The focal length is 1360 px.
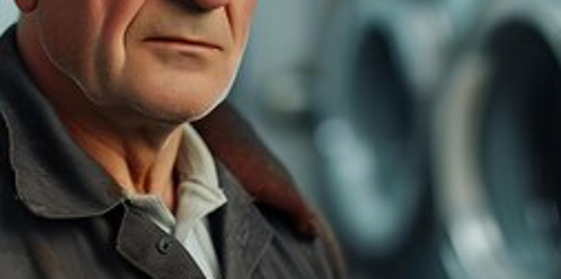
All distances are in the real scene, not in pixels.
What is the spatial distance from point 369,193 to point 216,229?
205 centimetres

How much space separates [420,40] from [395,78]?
43 cm

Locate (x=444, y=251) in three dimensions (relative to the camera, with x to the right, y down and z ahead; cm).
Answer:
(33, 22, 270)

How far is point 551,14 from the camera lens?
2.23 metres

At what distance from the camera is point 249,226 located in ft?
3.92

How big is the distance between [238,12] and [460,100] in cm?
161

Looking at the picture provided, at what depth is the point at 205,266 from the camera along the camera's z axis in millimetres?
1155

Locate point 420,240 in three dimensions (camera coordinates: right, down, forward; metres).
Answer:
(0.30, 0.21, 2.89)

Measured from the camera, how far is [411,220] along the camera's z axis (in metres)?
2.88

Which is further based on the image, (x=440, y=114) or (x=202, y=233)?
(x=440, y=114)

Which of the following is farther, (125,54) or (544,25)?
(544,25)

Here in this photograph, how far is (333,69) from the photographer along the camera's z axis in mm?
3285

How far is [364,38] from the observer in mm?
3164

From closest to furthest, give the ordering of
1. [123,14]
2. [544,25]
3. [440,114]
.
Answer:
[123,14], [544,25], [440,114]

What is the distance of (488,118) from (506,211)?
0.19 m

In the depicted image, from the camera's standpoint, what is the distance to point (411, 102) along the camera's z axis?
9.87 feet

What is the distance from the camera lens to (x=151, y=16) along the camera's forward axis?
103cm

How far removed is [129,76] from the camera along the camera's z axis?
1.04 meters

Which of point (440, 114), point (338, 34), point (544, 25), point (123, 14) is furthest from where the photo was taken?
point (338, 34)

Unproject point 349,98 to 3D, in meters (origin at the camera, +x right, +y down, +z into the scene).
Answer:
(0.17, -0.10, 3.26)

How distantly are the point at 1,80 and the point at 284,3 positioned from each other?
2406 mm

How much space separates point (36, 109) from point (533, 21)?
1.39 metres
